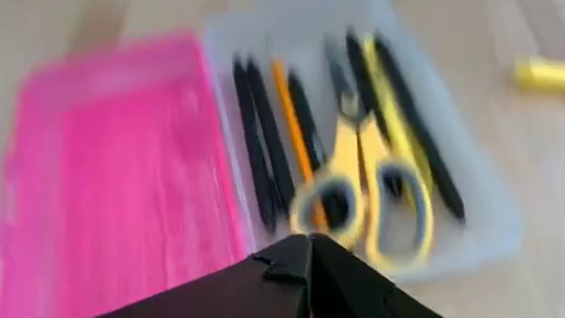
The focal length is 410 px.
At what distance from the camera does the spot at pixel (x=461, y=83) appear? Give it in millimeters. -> 299mm
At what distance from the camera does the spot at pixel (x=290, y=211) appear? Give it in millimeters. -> 241mm
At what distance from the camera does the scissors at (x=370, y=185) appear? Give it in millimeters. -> 233mm
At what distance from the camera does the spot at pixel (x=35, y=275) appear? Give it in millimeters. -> 230mm
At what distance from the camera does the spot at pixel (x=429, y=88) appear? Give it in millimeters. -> 294mm
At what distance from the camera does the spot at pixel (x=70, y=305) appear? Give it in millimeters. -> 225mm
